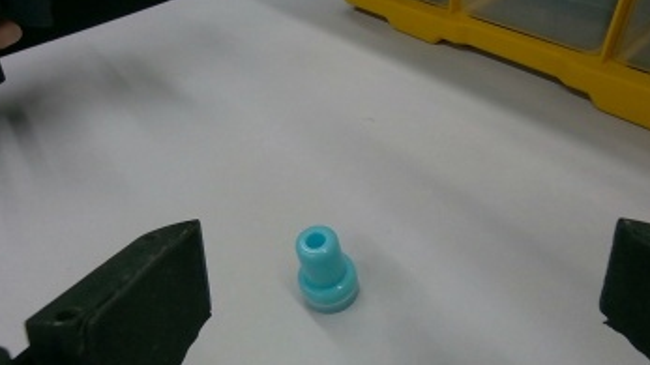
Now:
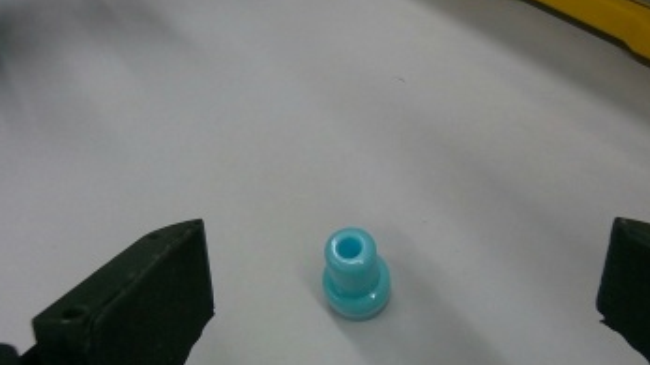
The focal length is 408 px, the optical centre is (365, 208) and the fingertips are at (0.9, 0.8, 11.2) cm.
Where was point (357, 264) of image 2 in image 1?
[321, 253]
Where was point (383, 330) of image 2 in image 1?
[354, 321]
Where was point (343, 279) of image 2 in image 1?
[312, 271]
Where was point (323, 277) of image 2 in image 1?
[298, 276]
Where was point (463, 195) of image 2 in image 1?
[423, 207]
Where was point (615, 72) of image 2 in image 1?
[553, 103]
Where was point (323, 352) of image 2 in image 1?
[299, 341]
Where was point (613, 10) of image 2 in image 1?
[544, 53]
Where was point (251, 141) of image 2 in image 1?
[240, 175]
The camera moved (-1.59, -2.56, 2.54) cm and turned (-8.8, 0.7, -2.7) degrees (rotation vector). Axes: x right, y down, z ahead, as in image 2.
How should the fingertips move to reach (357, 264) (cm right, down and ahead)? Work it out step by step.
In image 1: (321, 253)
Lens distortion: small
Without the rotation = (321, 253) rotated by (8.8, -0.7, 2.7) degrees = (316, 188)
Parallax in y = 188 - 264 = -76 px
Pixels from centre = 188 - 208 = -20 px
Depth = (focal length * move down - pixels from centre * move ahead) / parallax = (408 * (-2.56) - (-20) * 2.54) / (-76) = (-1044.48 - (-50.8)) / (-76) = -993.68 / (-76) = 13.1 cm
Right of the camera = (x - centre x) * depth / focal length = (357 - 365) * 13.1 / 408 = -0.3 cm
Down from the camera = (y - centre y) * depth / focal length = (264 - 208) * 13.1 / 408 = 1.8 cm
From the fingertips = (right, down, depth) - fingertips = (-0.3, 1.8, 13.1) - (0.9, 0.8, 11.2) = (-1.2, 1.0, 1.9) cm
If I closed now, would that point be between the fingertips? maybe
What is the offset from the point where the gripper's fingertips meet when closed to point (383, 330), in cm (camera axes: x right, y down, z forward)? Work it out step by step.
In image 1: (354, 321)
Lens distortion: small
Without the rotation = (354, 321) rotated by (8.8, -0.7, 2.7) degrees = (346, 255)
Parallax in y = 255 - 330 = -75 px
Pixels from centre = 255 - 208 = 47 px
Depth = (focal length * move down - pixels from centre * move ahead) / parallax = (408 * (-2.56) - 47 * 2.54) / (-75) = (-1044.48 - 119.38) / (-75) = -1163.86 / (-75) = 15.5 cm
Right of the camera = (x - centre x) * depth / focal length = (383 - 365) * 15.5 / 408 = 0.7 cm
Down from the camera = (y - centre y) * depth / focal length = (330 - 208) * 15.5 / 408 = 4.6 cm
From the fingertips = (right, down, depth) - fingertips = (0.7, 4.6, 15.5) - (0.9, 0.8, 11.2) = (-0.2, 3.8, 4.3) cm
If I closed now, would that point be between the fingertips? no
